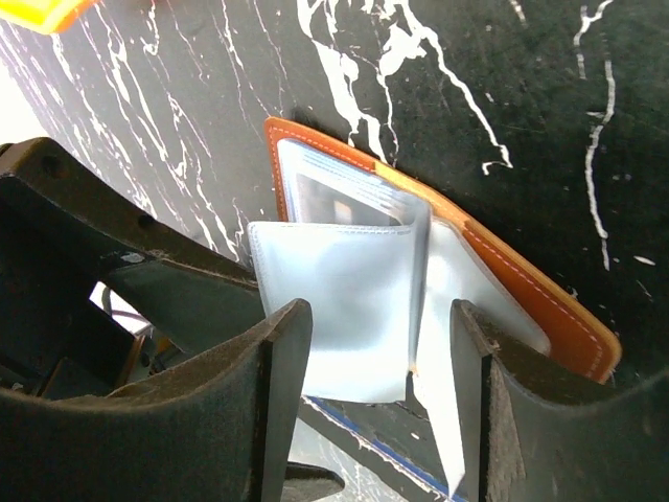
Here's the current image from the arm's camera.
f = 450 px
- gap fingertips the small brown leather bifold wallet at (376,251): 1.9 cm.
